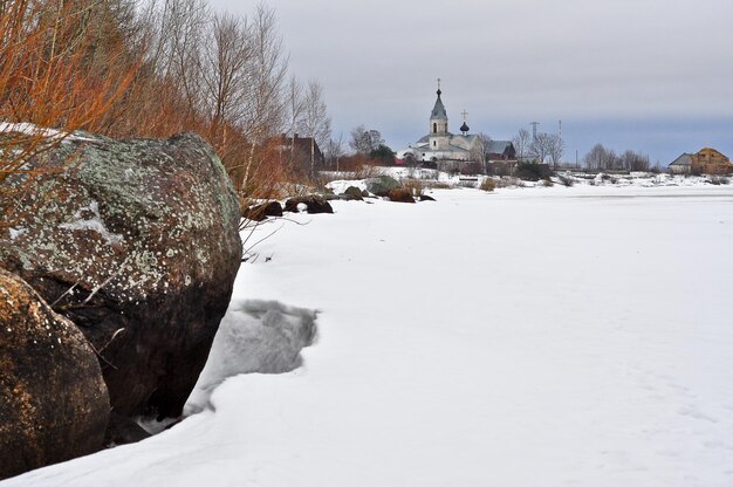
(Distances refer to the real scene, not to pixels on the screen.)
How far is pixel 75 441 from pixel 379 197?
2606cm

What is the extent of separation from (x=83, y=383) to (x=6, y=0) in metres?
2.02

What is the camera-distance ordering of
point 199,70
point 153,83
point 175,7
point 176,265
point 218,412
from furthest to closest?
1. point 175,7
2. point 199,70
3. point 153,83
4. point 176,265
5. point 218,412

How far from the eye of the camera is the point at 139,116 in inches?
341

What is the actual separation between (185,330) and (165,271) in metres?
0.43

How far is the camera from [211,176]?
4.93 metres

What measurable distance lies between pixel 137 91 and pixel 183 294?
562 centimetres

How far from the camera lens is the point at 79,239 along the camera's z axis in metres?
4.01

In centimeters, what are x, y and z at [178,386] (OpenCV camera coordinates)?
(-122, 93, 454)

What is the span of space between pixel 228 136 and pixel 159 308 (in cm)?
632

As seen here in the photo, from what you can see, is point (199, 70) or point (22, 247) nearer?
point (22, 247)

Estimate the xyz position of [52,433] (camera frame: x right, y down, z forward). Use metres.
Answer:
(-1.38, 0.84, 3.08)

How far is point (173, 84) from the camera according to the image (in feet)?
41.4

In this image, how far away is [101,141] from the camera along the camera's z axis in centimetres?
460

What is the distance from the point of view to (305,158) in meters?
32.5

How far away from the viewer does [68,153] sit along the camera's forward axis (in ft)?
14.1

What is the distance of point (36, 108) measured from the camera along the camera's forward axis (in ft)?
12.1

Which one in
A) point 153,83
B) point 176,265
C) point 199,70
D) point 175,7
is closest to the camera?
point 176,265

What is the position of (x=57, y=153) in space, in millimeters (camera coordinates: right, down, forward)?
(-1886, -547, 4273)

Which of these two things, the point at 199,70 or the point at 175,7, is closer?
the point at 199,70

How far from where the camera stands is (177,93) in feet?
40.5

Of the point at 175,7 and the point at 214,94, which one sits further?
the point at 175,7

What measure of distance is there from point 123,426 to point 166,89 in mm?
7229
